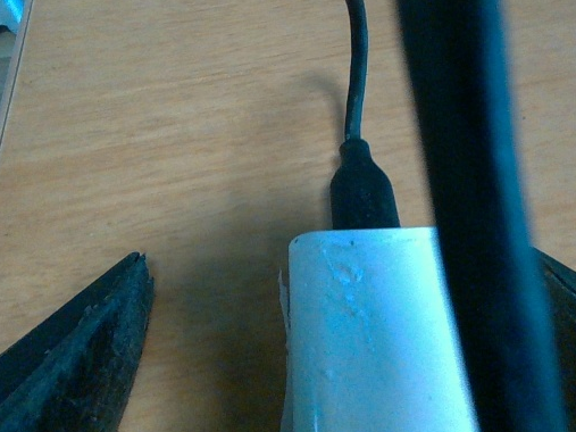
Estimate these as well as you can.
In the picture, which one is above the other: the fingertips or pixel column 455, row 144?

pixel column 455, row 144

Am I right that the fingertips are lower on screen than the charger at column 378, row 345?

no

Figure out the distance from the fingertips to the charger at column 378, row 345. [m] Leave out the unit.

0.024

